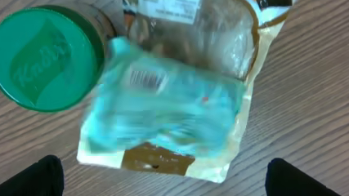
Prompt: how far the blurred teal plastic-wrapped packet at 169,104 from gripper fingers
Use inches. Leave out the unit.
Response: 3.7

Prompt: How far does the hand need to go straight ahead to be even with the green-lidded jar at 45,56 in inches? Leave out the unit.
Response: 3.0

Prompt: how far up or down should you move the gripper, in its own frame, to line up on the green-lidded jar at 45,56 in inches? Leave out the unit. Positive means down.
Response: -0.5

